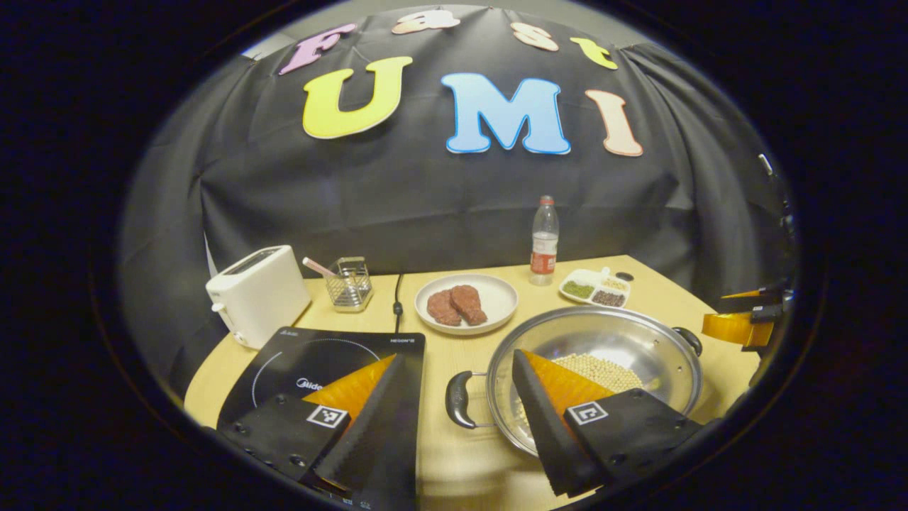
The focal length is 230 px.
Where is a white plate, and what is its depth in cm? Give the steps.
Position in the image: (496, 292)
Opposite edges: (414, 304), (516, 304)
Apparent span = 516 − 414 = 102 px
Physical span ≈ 21.4 cm
Distance = focal length × physical span / apparent span = 230 × 21.4 / 102 = 48.3 cm
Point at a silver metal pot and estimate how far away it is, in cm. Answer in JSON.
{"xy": [610, 332], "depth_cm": 27.1}
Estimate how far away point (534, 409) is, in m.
0.083
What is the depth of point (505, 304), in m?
0.460
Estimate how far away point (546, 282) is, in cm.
52.3
